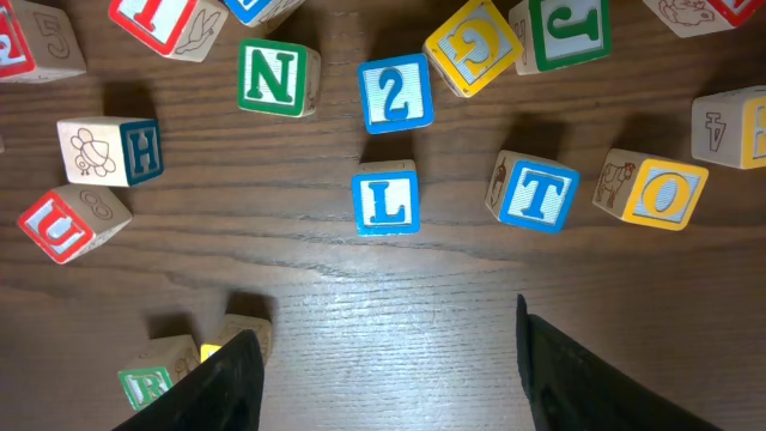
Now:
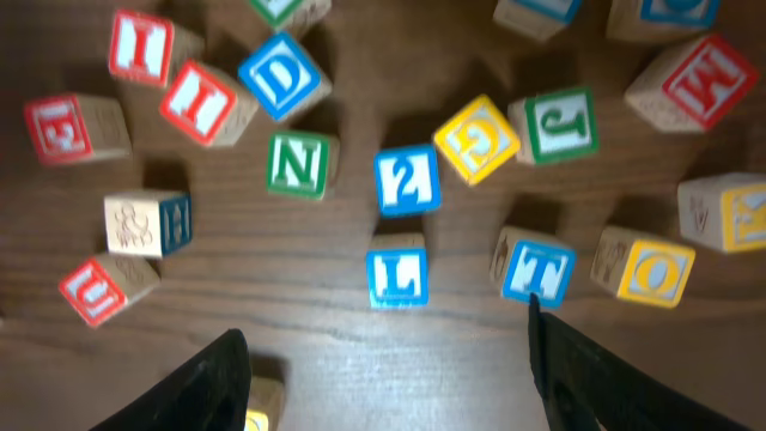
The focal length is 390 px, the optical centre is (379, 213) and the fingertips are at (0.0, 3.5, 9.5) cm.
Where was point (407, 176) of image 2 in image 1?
[396, 88]
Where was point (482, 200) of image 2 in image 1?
[479, 120]
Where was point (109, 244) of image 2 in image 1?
[68, 175]
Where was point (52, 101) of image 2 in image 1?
out of view
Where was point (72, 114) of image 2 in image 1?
[6, 21]
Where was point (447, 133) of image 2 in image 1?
[439, 38]
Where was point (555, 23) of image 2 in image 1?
out of view
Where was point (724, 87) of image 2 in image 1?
out of view
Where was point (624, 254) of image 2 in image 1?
[631, 175]
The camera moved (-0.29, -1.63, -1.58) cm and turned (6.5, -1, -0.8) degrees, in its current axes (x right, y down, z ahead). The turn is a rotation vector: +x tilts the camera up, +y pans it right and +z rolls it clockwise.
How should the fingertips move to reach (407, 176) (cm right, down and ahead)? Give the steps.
Same point in image 1: (396, 88)
Lens distortion: small
Corrected for the turn = (396, 88) rotated by (-6.5, 1, 0.8) degrees = (404, 135)
Parallax in y = 135 - 176 = -41 px
Pixels from centre = 135 - 213 = -78 px
Depth = (focal length · move down - pixels from centre · move ahead) / parallax = (390 · (-1.63) - (-78) · (-1.58)) / (-41) = (-635.7 - 123.24) / (-41) = -758.94 / (-41) = 18.5 cm
Right of the camera = (x - centre x) · depth / focal length = (407 - 379) · 18.5 / 390 = 1.3 cm
Down from the camera = (y - centre y) · depth / focal length = (176 - 213) · 18.5 / 390 = -1.8 cm
Offset = (right, down, depth) - fingertips = (1.3, -1.8, 18.5) - (0.0, 3.5, 9.5) = (1.3, -5.3, 9.0) cm
Between the fingers? no
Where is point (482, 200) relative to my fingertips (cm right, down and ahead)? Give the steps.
Same point in image 1: (479, 120)
Lens distortion: small
Corrected for the turn = (479, 120) rotated by (-6.5, 1, 0.8) degrees = (485, 167)
Parallax in y = 167 - 200 = -33 px
Pixels from centre = 167 - 213 = -46 px
Depth = (focal length · move down - pixels from centre · move ahead) / parallax = (390 · (-1.63) - (-46) · (-1.58)) / (-33) = (-635.7 - 72.68) / (-33) = -708.38 / (-33) = 21.5 cm
Right of the camera = (x - centre x) · depth / focal length = (482 - 379) · 21.5 / 390 = 5.7 cm
Down from the camera = (y - centre y) · depth / focal length = (200 - 213) · 21.5 / 390 = -0.7 cm
Offset = (right, down, depth) - fingertips = (5.7, -0.7, 21.5) - (0.0, 3.5, 9.5) = (5.7, -4.2, 12.0) cm
Between the fingers? no
